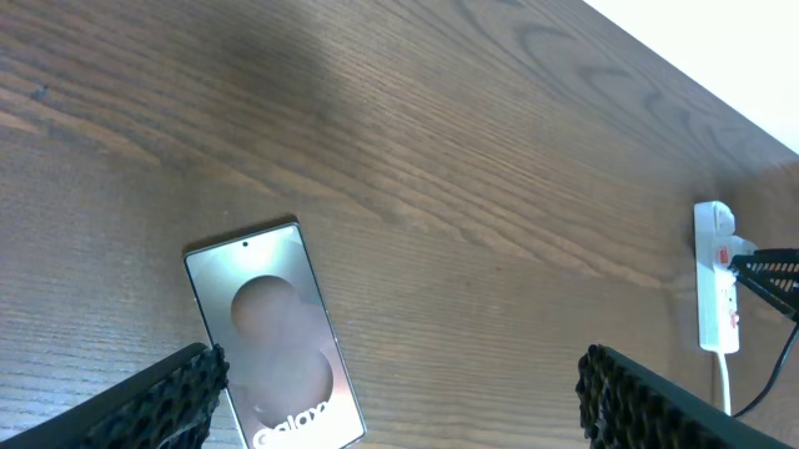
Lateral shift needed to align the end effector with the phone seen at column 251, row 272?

Roughly 10.0 centimeters to the left.

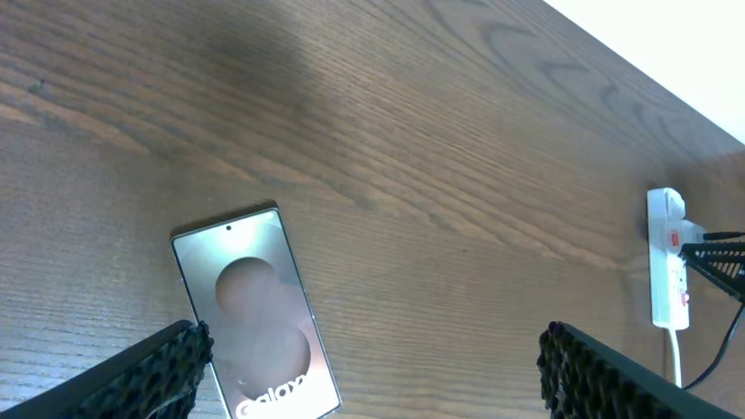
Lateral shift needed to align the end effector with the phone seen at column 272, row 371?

Roughly 7.4 centimeters to the left.

